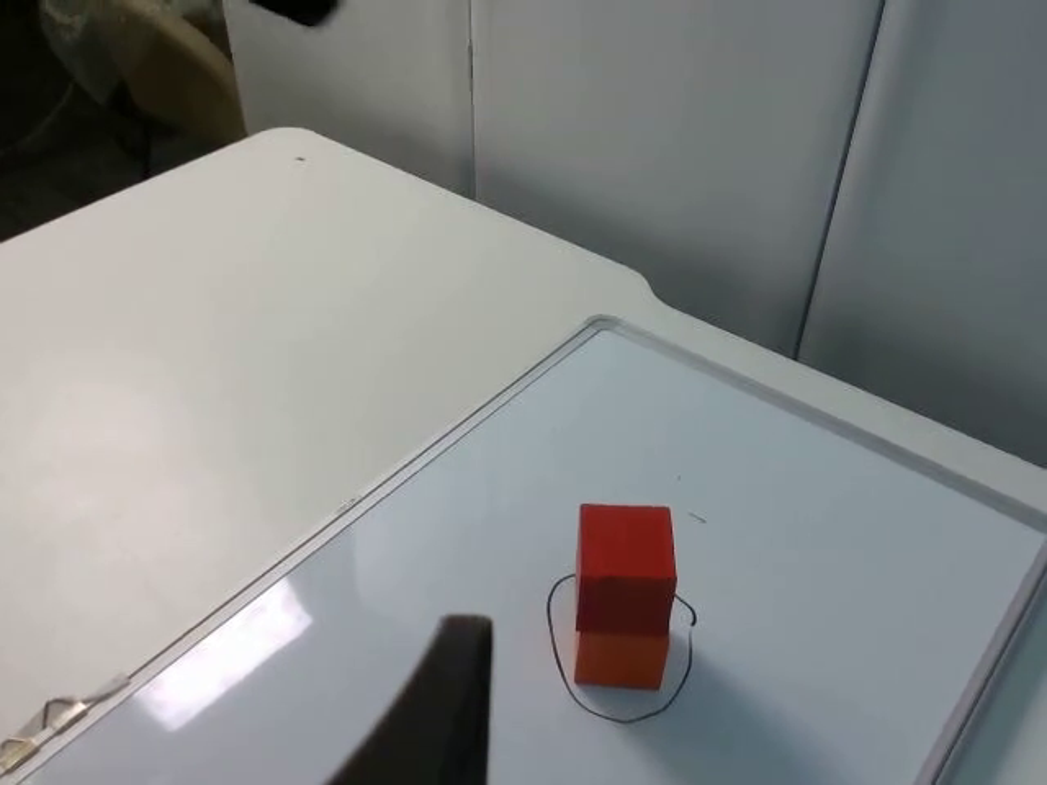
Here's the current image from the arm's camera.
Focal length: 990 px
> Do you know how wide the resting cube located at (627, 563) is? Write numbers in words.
Five centimetres
